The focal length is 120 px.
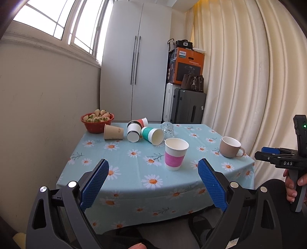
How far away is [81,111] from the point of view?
1.03m

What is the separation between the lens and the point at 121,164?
37.1 centimetres

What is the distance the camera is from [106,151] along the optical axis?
42.5 centimetres

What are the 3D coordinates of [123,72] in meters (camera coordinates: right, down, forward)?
(-0.452, -0.818, 1.557)

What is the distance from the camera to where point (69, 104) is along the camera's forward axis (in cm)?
75.1

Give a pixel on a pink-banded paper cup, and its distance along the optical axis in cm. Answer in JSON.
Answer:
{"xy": [175, 154], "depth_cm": 33.3}

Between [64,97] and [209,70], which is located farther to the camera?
[209,70]

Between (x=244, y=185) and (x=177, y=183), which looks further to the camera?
(x=244, y=185)

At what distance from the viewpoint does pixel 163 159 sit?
0.42m

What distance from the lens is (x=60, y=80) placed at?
1.859 ft

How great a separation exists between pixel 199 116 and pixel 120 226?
4.888 feet

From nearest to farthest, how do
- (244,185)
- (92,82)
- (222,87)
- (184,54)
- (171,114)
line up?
1. (244,185)
2. (222,87)
3. (92,82)
4. (184,54)
5. (171,114)

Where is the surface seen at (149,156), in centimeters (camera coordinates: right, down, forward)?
(-1.5, 10.5, 43.5)

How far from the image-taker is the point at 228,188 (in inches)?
2.54

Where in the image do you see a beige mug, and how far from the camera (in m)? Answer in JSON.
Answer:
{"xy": [230, 147], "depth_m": 0.415}

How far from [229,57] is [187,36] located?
1039 millimetres

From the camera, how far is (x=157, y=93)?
1.79 meters

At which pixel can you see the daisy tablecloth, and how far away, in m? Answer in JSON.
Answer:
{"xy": [134, 172], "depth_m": 0.343}

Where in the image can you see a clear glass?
(168, 130)

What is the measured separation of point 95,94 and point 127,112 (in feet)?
1.83

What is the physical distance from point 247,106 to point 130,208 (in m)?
1.17
